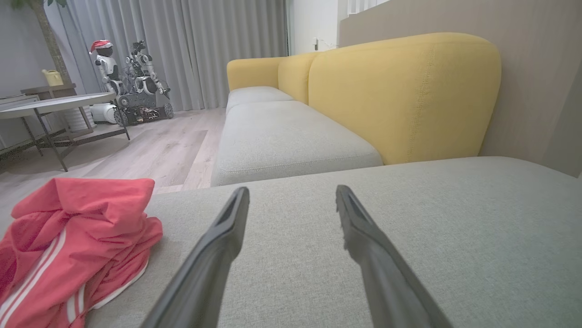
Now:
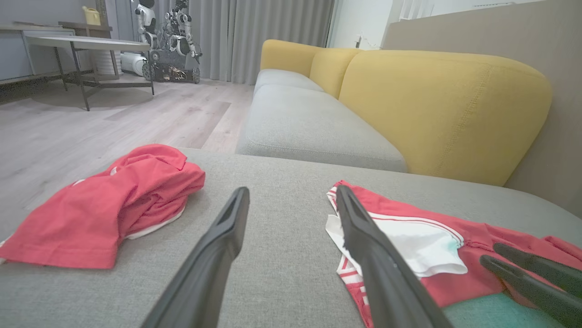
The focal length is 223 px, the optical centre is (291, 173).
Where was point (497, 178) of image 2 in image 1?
[470, 149]
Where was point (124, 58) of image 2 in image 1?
[94, 110]
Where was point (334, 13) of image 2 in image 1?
[288, 21]
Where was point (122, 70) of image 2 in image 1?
[95, 122]
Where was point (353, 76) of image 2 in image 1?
[316, 79]
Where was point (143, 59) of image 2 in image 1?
[113, 107]
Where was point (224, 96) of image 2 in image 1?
[200, 125]
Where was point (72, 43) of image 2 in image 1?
[36, 109]
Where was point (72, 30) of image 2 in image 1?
[35, 95]
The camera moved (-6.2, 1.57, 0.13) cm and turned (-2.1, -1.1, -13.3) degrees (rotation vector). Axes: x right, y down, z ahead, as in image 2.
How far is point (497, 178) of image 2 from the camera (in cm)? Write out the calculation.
Same point in image 1: (470, 149)
Lens distortion: too large to triangulate
Depth by eye ≈ 69.7 cm
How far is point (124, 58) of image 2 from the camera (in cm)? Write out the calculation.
Same point in image 1: (94, 110)
Lens distortion: too large to triangulate
Depth by eye ≈ 274.9 cm
